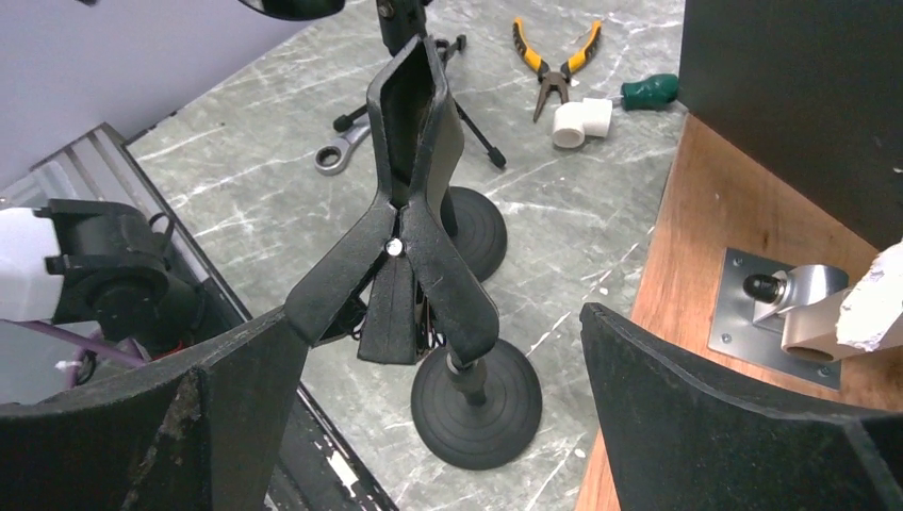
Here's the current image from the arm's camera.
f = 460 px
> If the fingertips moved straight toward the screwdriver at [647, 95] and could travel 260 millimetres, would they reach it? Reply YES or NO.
NO
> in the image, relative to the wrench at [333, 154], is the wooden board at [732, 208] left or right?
right
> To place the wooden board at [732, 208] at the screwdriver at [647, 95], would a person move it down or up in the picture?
up
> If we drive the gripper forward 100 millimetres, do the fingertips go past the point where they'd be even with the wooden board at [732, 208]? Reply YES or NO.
NO
